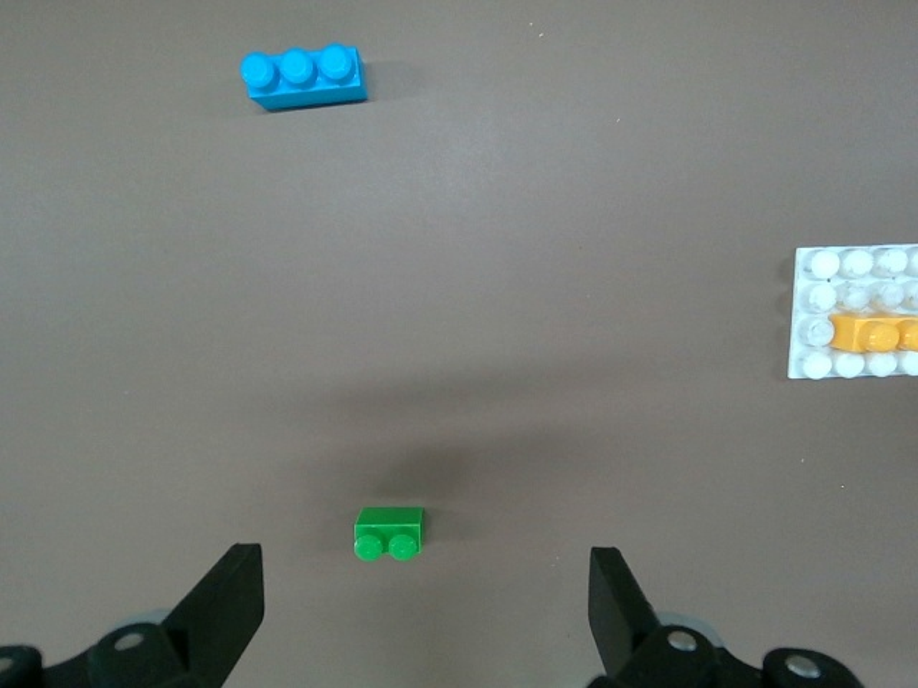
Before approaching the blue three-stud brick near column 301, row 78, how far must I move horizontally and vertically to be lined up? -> 122 mm to the left and 258 mm up
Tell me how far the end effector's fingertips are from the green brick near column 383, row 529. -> roughly 385 mm
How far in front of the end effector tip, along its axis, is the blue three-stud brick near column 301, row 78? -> roughly 310 mm
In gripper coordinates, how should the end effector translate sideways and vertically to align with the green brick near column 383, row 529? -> 66 mm to the left and 140 mm down
